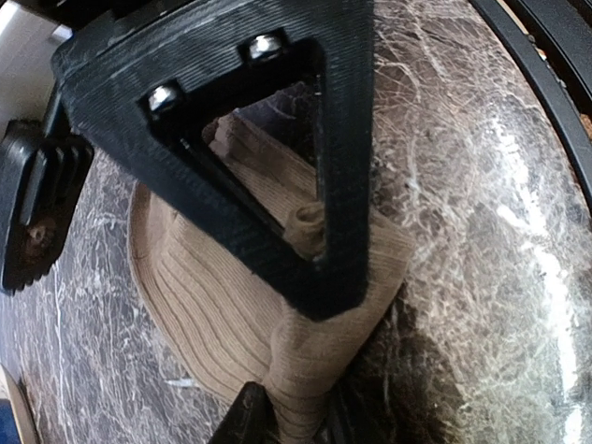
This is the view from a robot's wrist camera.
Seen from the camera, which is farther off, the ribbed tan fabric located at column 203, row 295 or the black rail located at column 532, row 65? It would be the ribbed tan fabric.
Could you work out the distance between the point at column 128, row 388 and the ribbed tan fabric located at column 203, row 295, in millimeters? Looks like 91 mm.
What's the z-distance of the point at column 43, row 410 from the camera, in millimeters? Somewhere near 223 mm.
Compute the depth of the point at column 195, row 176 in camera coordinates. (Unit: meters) 0.06 m, roughly.
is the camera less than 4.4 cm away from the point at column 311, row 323 No
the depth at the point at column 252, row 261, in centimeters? Depth: 7 cm.
